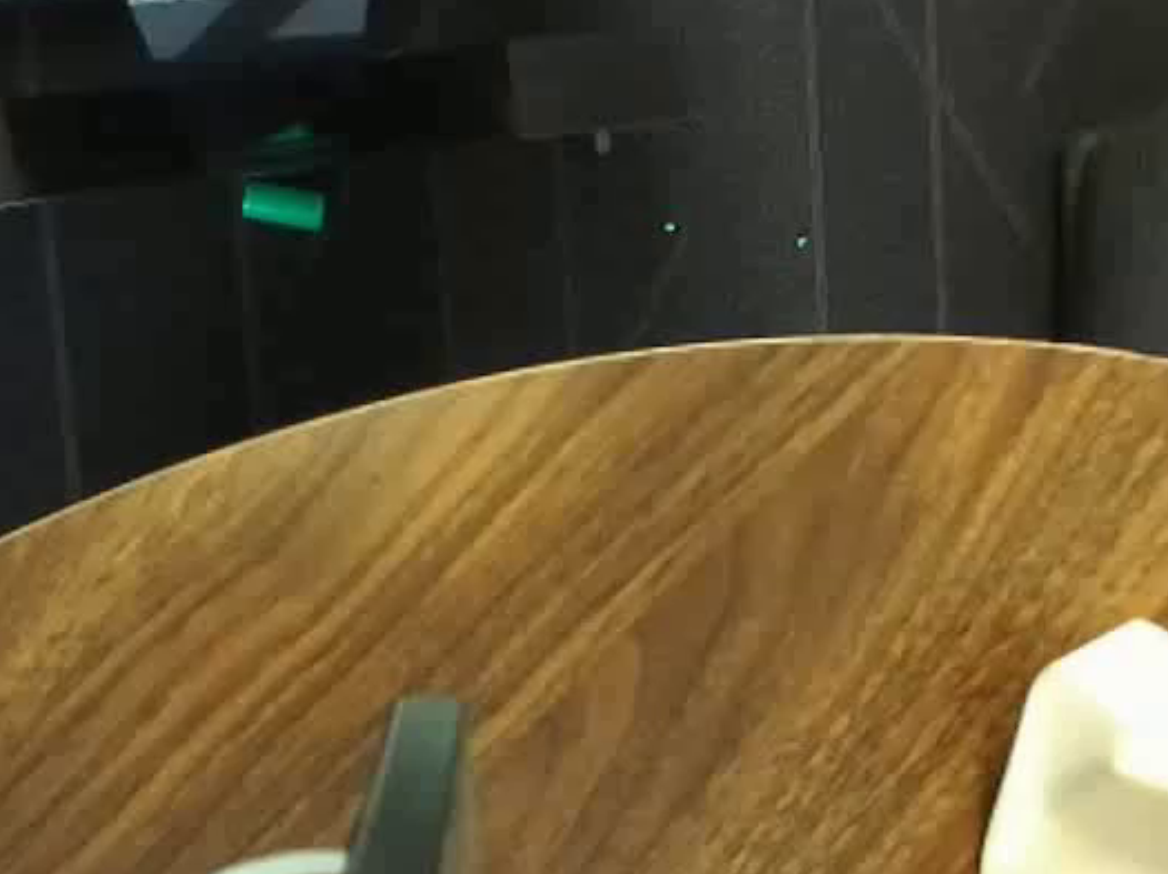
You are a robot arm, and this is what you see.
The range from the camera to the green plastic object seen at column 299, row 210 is 1342 mm.
